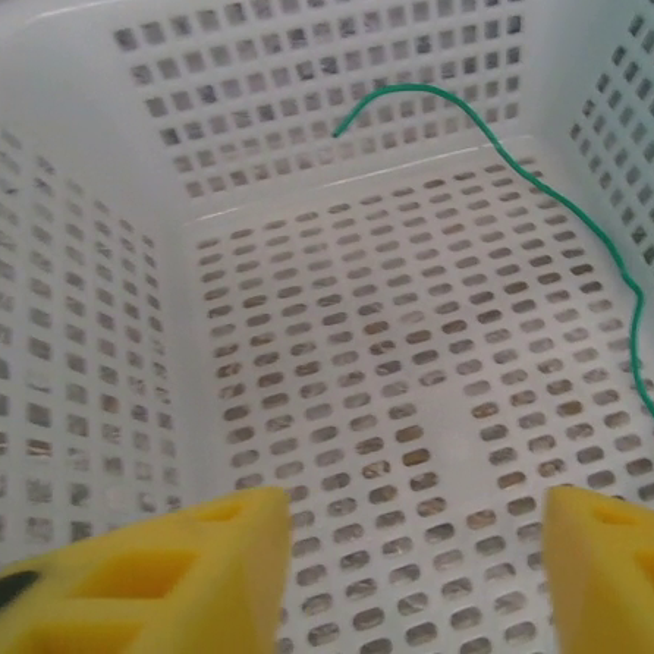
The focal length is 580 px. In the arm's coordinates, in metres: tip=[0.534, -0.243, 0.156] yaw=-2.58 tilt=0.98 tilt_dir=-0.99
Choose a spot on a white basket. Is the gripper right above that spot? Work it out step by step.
White basket: at (78, 317)
Spot straight below the gripper: (423, 585)
Offset right in the image ≈ -0.112 m
Offset up in the image ≈ 0.073 m
Image right, in the arm's axes = (cos(yaw), sin(yaw)) = (cos(-2.58), sin(-2.58)) = (-0.846, -0.533)
Image up, in the arm's axes = (-sin(yaw), cos(yaw)) = (0.533, -0.846)
Move = offset right · image right + offset up · image up = -0.112 · (-0.846, -0.533) + 0.073 · (0.533, -0.846) = (0.134, -0.002) m
New position = tip + move = (0.534, -0.243) + (0.134, -0.002) = (0.668, -0.245) m
Length of the move = √(0.134² + (-0.002)²) = 0.134 m
Lined up (within 0.02 m)? 0.134 ≥ 0.02, so no
